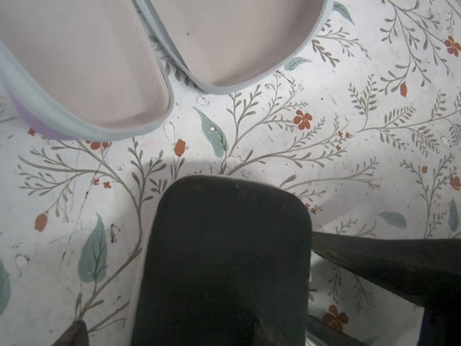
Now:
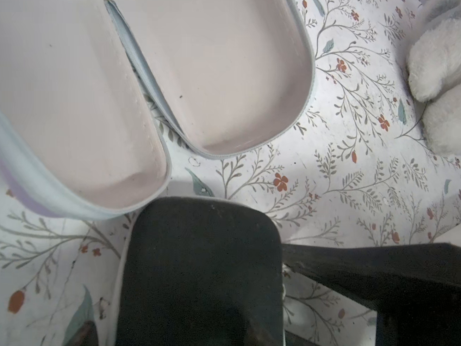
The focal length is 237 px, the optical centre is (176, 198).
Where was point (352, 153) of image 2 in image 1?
[400, 86]
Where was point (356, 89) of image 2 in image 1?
[414, 7]
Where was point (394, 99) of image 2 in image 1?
out of view
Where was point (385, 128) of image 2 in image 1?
[454, 53]
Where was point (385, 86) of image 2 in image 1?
out of view
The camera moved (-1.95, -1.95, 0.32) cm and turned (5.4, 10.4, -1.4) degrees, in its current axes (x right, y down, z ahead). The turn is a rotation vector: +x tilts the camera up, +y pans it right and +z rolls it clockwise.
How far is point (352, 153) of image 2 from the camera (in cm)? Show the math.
Match in image 1: (400, 86)
Lens distortion: small, but non-square pixels can throw off triangulation
Estimated depth ≈ 20.6 cm
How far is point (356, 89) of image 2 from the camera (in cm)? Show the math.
Match in image 1: (414, 7)
Lens distortion: small, but non-square pixels can throw off triangulation
Estimated depth ≈ 23.1 cm
